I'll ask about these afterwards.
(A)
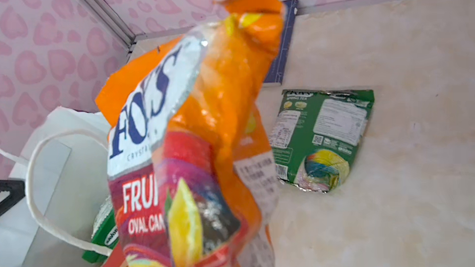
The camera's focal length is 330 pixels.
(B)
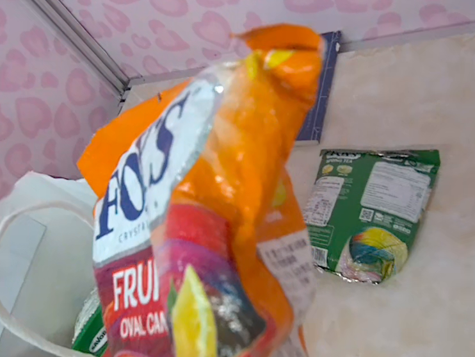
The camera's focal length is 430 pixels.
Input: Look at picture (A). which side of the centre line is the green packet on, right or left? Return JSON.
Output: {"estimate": "right"}
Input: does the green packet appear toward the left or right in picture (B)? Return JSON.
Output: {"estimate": "right"}
